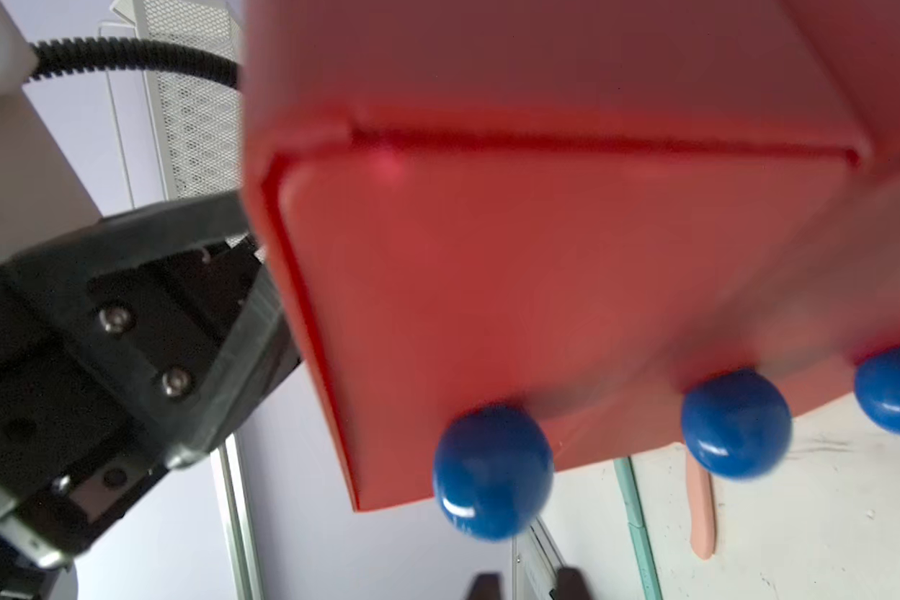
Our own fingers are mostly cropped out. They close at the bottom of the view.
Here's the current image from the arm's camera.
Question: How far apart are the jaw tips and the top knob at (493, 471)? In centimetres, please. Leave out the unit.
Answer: 2.6

